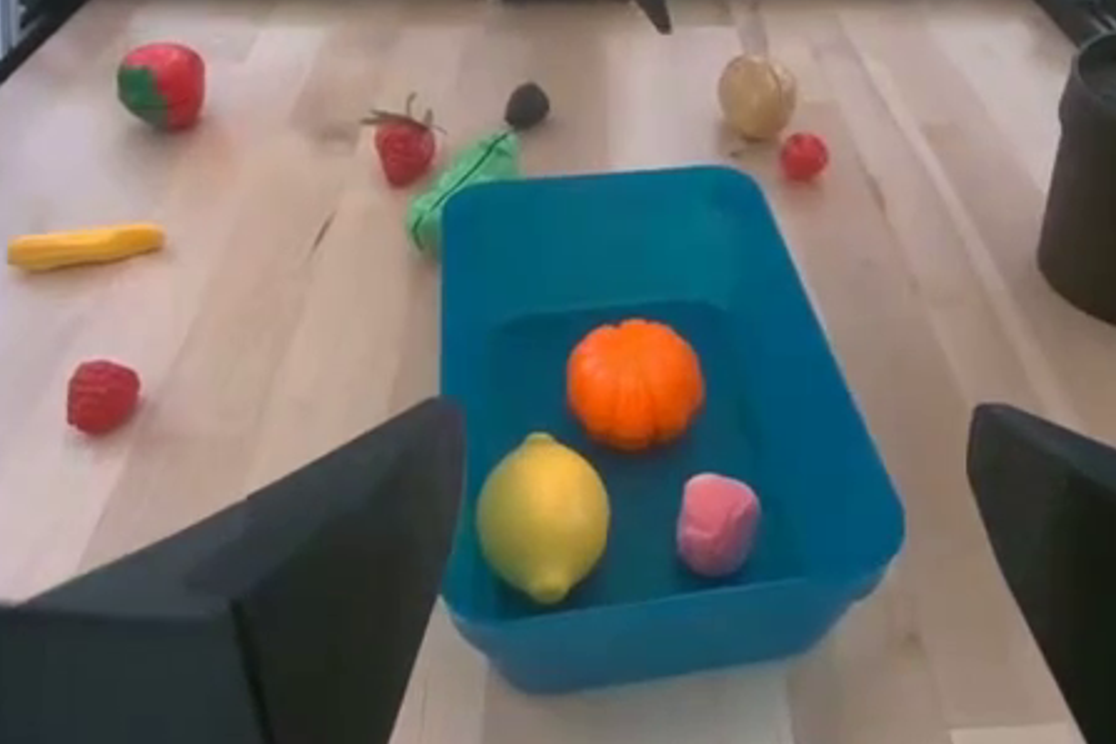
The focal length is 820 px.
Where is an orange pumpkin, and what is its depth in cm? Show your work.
Pixel: (632, 360)
Edge pixels: (567, 384), (702, 384)
Size in the image = 702 − 567 = 135 px
True size ≈ 5.1 cm
Distance = focal length × true size / size in the image = 820 × 5.1 / 135 = 31.0 cm
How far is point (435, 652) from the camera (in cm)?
26.1
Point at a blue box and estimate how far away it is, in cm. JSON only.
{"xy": [587, 250], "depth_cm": 35.5}
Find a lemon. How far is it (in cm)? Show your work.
Pixel: (543, 498)
Edge pixels: (493, 568), (592, 469)
Size in the image = √((592 − 493)² + (568 − 469)²) = 140 px
True size ≈ 4.3 cm
Distance = focal length × true size / size in the image = 820 × 4.3 / 140 = 25.2 cm
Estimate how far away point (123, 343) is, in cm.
35.2
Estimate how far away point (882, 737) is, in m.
0.246
